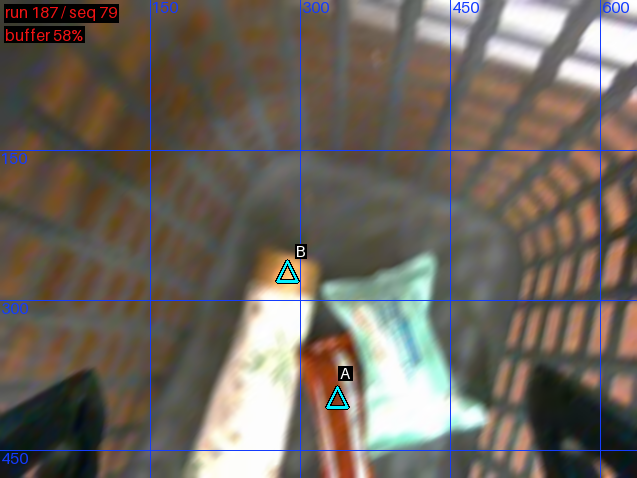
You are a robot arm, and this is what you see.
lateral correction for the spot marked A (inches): 0.6 to the right
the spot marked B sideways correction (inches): 0.9 to the left
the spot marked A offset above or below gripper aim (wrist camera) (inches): 6.2 down
